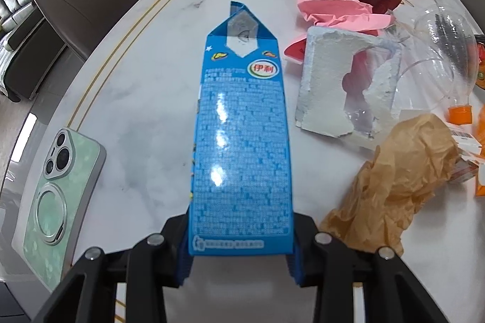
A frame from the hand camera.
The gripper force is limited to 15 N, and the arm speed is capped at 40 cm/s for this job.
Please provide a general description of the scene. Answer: A black gripper is positioned at a blue carton above a pale, marble-patterned table. A phone with a light green back lies on the left, while crumpled brown paper, a torn white container, pink material and clear plastic are gathered on the right.
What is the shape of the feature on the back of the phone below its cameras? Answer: A circular ring
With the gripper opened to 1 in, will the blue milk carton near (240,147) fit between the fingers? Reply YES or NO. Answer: NO
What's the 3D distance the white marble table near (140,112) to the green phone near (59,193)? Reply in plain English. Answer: Looks like 4 in.
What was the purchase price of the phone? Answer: The photo cannot show that.
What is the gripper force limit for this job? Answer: 15 N
